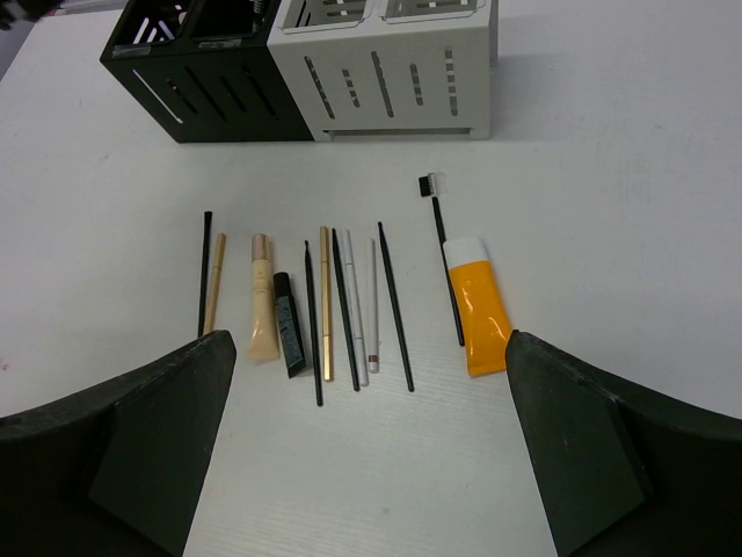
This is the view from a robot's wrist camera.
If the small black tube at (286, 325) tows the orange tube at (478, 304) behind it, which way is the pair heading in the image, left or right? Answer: Left.
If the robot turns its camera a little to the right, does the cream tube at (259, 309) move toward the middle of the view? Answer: No.
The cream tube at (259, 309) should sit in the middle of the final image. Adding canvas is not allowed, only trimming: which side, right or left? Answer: Right.
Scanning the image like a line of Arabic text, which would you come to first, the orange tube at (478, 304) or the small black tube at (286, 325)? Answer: The orange tube.
